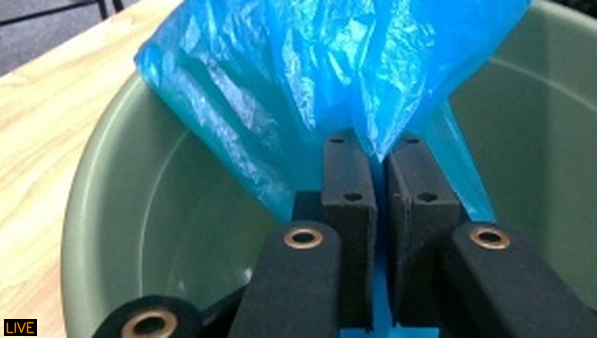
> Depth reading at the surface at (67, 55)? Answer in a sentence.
That's 45.7 centimeters.
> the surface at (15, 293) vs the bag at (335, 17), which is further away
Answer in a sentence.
The surface at (15, 293) sits farther back.
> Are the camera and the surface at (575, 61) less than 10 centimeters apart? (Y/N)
N
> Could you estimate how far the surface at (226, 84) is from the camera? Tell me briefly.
Maybe 12.9 centimeters.
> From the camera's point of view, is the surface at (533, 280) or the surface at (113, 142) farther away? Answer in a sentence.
The surface at (113, 142) is the farther one.
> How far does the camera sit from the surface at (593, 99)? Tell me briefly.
About 18.5 centimeters.
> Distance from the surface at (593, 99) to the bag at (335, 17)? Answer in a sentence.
I get 13.4 centimeters.
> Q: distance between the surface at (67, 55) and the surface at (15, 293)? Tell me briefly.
~24.9 centimeters
